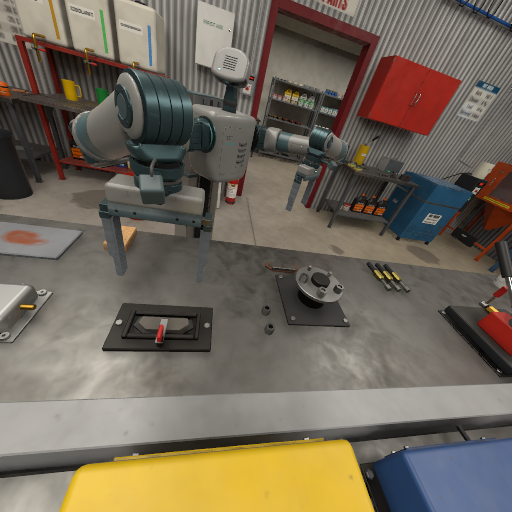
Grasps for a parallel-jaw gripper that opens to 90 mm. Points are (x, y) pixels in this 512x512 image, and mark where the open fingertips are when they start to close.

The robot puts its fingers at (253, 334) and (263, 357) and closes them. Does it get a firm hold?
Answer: No

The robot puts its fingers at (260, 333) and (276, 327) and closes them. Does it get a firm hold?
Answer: Yes

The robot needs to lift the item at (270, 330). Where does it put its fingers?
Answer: [[261, 326], [277, 335]]

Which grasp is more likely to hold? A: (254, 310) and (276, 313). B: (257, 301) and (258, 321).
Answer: A

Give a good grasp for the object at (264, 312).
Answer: [[258, 308], [273, 315]]

